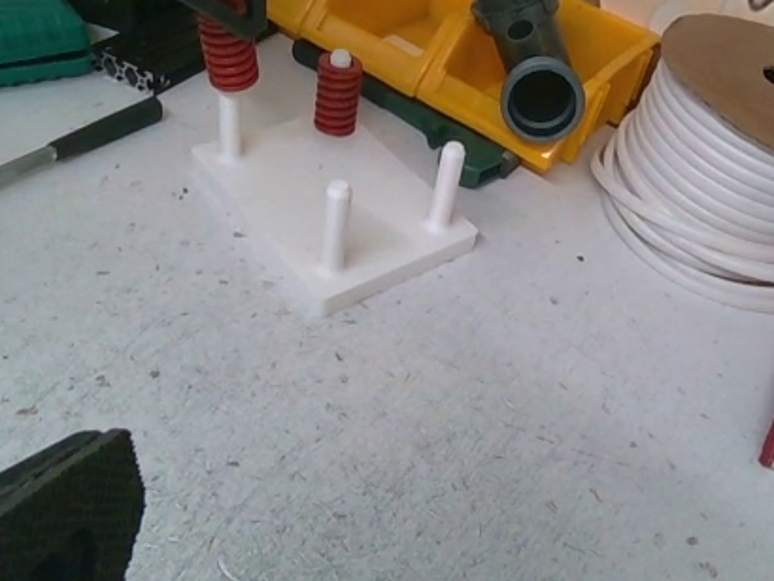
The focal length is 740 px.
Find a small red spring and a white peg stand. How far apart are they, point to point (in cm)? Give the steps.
Small red spring: pixel (338, 70), depth ≈ 48.1 cm
White peg stand: pixel (403, 225), depth ≈ 45.6 cm
Gap across the image ≈ 11.0 cm
Depth gap = 48.1 - 45.6 = 2.5 cm
Distance = √(gap across the image² + depth gap²) = √(11.0² + 2.5²) = 11.3 cm
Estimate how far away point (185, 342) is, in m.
0.37
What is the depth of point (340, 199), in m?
0.38
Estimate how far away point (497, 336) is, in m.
0.42
